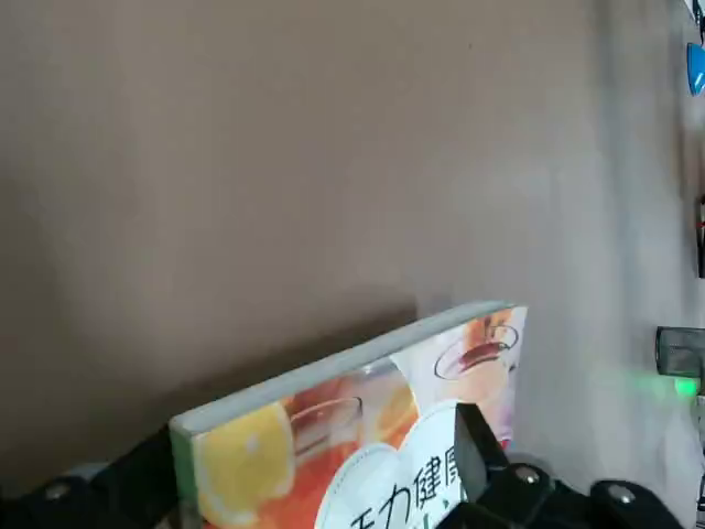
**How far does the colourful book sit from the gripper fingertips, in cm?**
1.7 cm

